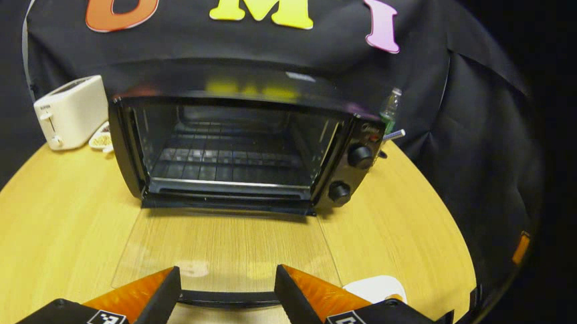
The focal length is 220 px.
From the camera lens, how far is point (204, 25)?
0.48 meters

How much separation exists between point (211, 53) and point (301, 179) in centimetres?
50.8

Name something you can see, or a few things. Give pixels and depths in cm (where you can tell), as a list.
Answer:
- oven (236, 150)
- door handle (228, 298): 17.1 cm
- desk (35, 229)

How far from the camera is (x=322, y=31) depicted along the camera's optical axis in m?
0.59

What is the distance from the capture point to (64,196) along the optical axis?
0.20 m

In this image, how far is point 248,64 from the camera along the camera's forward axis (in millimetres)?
591

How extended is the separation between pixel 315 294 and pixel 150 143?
281 millimetres

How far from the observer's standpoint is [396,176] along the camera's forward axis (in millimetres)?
487

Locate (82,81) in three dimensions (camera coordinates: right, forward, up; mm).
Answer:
(-511, 326, 273)

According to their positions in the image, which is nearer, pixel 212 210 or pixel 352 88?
pixel 212 210

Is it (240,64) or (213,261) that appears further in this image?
(240,64)

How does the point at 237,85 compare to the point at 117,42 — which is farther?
the point at 117,42

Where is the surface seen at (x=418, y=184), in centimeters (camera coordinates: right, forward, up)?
(34.8, 48.6, -5.4)

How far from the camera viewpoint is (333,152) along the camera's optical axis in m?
0.26

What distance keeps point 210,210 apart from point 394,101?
51.3 centimetres

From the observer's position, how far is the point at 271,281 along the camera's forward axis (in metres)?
0.21

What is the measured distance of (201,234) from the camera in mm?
247

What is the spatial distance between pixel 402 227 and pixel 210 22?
2.448 ft
